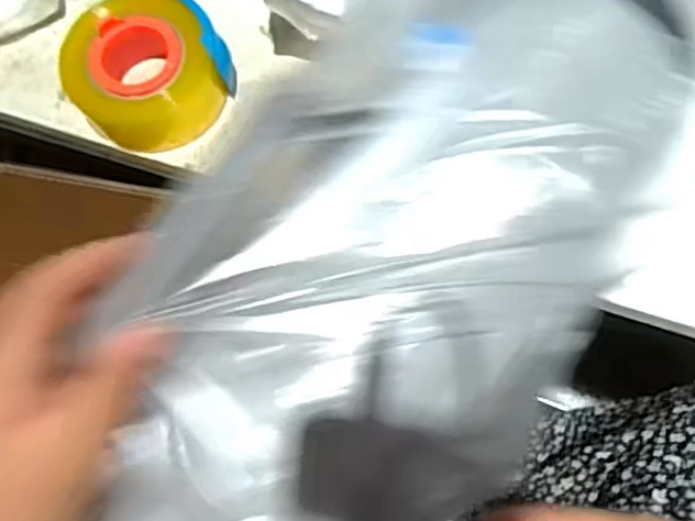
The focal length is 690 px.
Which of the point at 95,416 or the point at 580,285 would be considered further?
the point at 580,285

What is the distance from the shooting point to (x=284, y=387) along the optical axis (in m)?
0.293

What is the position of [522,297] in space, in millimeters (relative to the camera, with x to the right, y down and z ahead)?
(84, 19, 320)

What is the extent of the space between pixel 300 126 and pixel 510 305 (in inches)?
4.87

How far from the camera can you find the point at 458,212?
12.40 inches

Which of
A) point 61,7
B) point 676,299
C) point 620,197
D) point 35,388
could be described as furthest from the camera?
point 61,7

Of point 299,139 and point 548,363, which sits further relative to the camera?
point 548,363

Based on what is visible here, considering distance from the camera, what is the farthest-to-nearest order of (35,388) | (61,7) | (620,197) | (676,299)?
(61,7) > (676,299) > (620,197) > (35,388)

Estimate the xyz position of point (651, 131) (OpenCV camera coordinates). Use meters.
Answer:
(0.145, -0.060, 0.321)

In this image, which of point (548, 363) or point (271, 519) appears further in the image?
point (548, 363)

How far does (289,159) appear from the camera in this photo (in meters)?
0.304

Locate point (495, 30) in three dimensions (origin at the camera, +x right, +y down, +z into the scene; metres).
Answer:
(0.071, -0.106, 0.328)

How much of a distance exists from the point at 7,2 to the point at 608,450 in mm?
676

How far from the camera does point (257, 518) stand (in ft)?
0.951

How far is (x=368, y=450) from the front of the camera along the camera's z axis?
29.1cm

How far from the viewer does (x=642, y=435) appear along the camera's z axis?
1.755 ft

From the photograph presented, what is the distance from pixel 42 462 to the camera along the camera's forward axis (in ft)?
0.934

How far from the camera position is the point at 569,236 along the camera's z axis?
325 millimetres

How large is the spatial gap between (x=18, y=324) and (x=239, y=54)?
44.0 cm

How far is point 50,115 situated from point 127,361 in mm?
441

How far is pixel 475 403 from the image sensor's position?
12.42 inches

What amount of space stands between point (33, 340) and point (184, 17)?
1.313ft

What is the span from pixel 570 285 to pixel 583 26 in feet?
0.399
